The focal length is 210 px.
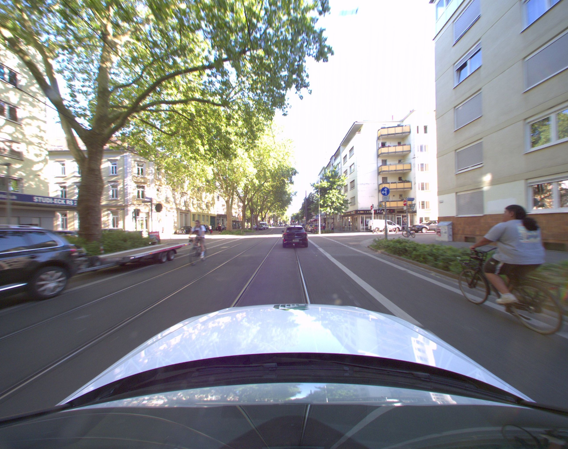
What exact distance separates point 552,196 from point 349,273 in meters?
12.6

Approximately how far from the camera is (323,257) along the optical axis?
9845 millimetres

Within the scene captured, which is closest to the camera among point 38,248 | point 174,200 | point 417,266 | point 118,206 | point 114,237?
point 38,248

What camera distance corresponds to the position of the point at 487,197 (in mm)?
11706

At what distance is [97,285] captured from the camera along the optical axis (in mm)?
5927

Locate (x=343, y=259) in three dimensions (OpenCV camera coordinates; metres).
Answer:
(2.38, 1.55, 9.21)

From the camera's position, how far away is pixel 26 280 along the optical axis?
448cm

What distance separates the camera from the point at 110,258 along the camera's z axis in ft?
24.7

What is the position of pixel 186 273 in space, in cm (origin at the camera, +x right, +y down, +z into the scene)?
(-332, 163, 695)

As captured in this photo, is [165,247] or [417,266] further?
[165,247]

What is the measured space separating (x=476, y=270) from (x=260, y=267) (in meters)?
5.84

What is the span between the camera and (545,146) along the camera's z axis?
9019 mm

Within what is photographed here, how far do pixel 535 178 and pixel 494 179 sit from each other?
180cm

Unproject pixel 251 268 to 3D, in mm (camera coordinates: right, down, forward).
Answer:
(-1294, 1560, 7457)

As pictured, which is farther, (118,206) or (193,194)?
(193,194)

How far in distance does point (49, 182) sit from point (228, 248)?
18.5 m

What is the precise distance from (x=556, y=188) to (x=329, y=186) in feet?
81.0

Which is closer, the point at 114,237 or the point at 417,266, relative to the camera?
the point at 417,266

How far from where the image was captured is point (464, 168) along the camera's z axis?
541 inches

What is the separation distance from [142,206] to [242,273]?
1291 inches

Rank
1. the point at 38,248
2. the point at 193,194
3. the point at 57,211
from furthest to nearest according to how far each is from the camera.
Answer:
1. the point at 193,194
2. the point at 57,211
3. the point at 38,248

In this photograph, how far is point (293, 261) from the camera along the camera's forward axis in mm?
8615

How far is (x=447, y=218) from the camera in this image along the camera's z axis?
14647 millimetres
